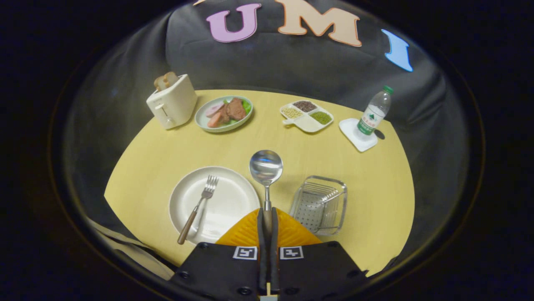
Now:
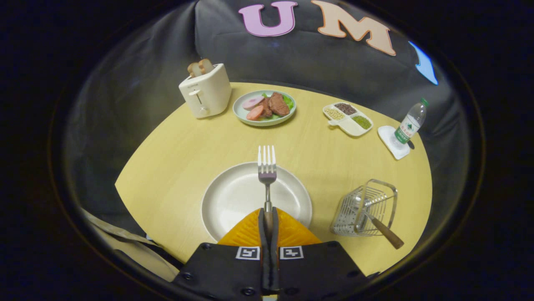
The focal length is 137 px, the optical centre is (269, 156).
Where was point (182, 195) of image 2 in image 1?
[157, 200]
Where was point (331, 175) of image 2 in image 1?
[285, 174]
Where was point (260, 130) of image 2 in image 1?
[218, 135]
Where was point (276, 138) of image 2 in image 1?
[233, 142]
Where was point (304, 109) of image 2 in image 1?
[262, 111]
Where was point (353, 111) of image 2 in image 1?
[313, 107]
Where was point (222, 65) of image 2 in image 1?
[185, 76]
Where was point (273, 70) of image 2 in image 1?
[236, 75]
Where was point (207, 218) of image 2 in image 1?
[175, 219]
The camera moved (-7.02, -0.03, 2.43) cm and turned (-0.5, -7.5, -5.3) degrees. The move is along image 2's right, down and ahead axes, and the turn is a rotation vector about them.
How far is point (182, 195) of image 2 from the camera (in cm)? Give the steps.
Match in image 1: (157, 200)
Lens distortion: too large to triangulate
Depth by eye ≈ 28.0 cm
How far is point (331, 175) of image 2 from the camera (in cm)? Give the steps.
Match in image 1: (285, 174)
Lens distortion: too large to triangulate
Depth by eye ≈ 29.5 cm
